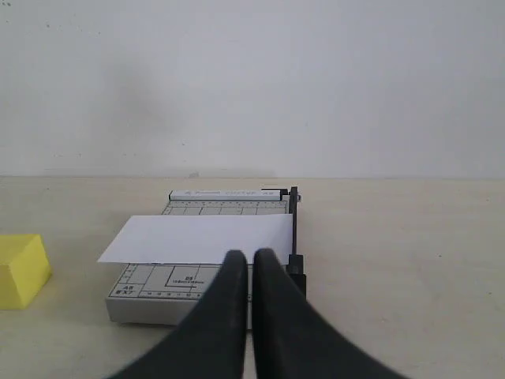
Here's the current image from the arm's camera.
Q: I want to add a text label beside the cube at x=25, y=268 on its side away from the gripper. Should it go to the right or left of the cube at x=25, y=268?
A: left
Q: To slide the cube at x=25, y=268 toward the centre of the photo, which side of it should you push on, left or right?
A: left
